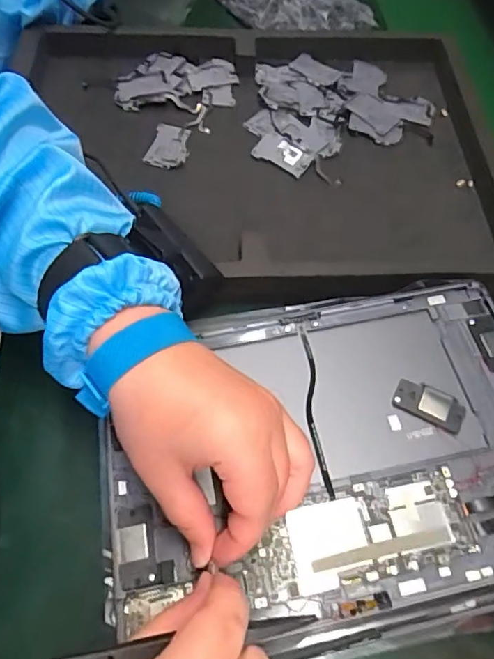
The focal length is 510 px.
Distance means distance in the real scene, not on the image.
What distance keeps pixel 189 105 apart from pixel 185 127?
28 millimetres

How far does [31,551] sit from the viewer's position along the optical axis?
12.78 inches

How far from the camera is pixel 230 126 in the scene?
1.497 ft

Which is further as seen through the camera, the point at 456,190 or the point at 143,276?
the point at 456,190

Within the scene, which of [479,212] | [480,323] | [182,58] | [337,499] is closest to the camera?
[337,499]

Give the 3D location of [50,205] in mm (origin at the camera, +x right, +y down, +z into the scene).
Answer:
(-103, -65, 265)

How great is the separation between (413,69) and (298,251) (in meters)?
0.273

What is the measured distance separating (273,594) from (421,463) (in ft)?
0.344

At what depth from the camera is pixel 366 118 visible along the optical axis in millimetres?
458

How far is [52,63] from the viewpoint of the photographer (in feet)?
1.545

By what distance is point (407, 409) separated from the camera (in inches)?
12.33

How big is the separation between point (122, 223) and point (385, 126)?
0.286 meters

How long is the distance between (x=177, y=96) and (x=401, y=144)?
21.3 centimetres

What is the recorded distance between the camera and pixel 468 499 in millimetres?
288

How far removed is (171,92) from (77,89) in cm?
8.9

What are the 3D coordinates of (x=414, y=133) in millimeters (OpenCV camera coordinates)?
(155, -183, 461)

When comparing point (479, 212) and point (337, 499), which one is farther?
point (479, 212)

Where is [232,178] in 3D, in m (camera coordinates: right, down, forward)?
(-0.013, -0.130, 0.430)

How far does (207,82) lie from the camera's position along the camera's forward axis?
0.470 m

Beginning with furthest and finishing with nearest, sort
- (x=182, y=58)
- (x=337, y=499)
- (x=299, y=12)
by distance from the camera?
(x=299, y=12), (x=182, y=58), (x=337, y=499)

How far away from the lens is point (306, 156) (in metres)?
0.434

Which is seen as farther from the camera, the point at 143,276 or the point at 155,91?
the point at 155,91

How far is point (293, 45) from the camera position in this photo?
46.8cm
